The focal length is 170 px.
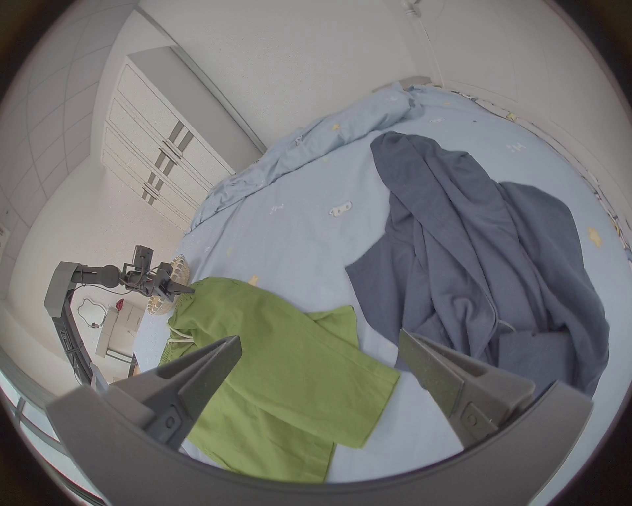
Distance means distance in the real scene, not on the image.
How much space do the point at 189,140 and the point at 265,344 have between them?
159.1 centimetres

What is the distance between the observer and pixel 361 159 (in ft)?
1.340

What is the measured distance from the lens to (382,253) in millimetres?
228

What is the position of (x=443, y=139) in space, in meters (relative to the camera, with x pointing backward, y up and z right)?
(-0.294, 0.266, 0.300)

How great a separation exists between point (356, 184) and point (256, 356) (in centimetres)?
37.6

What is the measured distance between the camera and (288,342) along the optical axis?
0.224m

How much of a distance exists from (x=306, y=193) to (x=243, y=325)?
353mm

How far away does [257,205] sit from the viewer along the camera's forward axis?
1.936 ft

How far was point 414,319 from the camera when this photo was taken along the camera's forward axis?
0.146 meters

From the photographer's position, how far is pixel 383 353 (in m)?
0.162

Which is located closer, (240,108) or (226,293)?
(226,293)

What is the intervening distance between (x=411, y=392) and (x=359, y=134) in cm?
64.5

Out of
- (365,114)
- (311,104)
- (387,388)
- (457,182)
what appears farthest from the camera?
(311,104)

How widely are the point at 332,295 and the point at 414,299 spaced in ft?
0.371

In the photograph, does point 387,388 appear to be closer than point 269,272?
Yes

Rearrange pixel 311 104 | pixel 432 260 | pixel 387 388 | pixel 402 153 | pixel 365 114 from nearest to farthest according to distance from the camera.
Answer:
pixel 387 388 → pixel 432 260 → pixel 402 153 → pixel 365 114 → pixel 311 104

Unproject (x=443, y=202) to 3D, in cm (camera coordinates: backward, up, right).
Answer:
(-20.3, 7.4, 18.4)

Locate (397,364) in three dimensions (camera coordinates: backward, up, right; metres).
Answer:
(-0.129, -0.100, 0.074)

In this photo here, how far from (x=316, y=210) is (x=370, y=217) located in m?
0.137

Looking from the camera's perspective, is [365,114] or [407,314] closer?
[407,314]

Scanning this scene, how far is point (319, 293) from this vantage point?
252 millimetres

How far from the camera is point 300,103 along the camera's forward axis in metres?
1.158

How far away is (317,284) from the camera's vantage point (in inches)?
10.35
